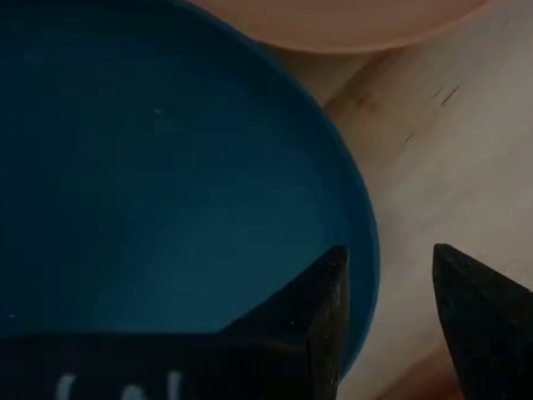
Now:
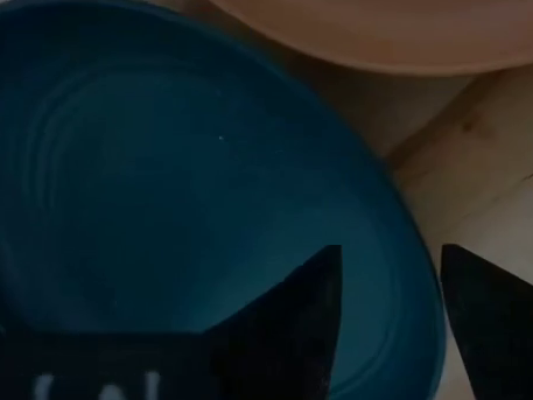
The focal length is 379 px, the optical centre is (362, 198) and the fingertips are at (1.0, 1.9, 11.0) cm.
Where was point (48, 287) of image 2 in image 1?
out of view
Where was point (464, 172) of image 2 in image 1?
[361, 138]
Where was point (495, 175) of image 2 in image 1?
[383, 140]
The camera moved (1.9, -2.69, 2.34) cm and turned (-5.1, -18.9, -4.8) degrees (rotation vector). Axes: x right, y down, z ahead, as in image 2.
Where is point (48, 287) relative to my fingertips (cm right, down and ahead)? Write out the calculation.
Match in image 1: out of view, so can't triangulate
Estimated depth ≈ 15.4 cm
Right of the camera ≈ -12.9 cm
Down from the camera ≈ 3.7 cm
Offset = (right, down, depth) - fingertips = (-12.9, 3.7, 15.4) - (1.0, 1.9, 11.0) = (-13.9, 1.8, 4.4) cm
Would closing now pinch that exact spot? no
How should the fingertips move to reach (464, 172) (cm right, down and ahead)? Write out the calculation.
Match in image 1: (361, 138)
Lens distortion: small
Without the rotation = (361, 138) rotated by (5.1, 18.9, 4.8) degrees = (499, 104)
Disparity in y = 104 - 172 = -68 px
Pixels from centre = 104 - 198 = -94 px
Depth = (focal length × move down - pixels from centre × move ahead) / disparity = (379 × (-2.69) - (-94) × 2.34) / (-68) = (-1019.51 - (-219.96)) / (-68) = -799.55 / (-68) = 11.8 cm
Right of the camera = (x - centre x) × depth / focal length = (464 - 362) × 11.8 / 379 = 3.2 cm
Down from the camera = (y - centre y) × depth / focal length = (172 - 198) × 11.8 / 379 = -0.8 cm
Offset = (right, down, depth) - fingertips = (3.2, -0.8, 11.8) - (1.0, 1.9, 11.0) = (2.2, -2.7, 0.8) cm
Would closing now pinch that exact spot? no
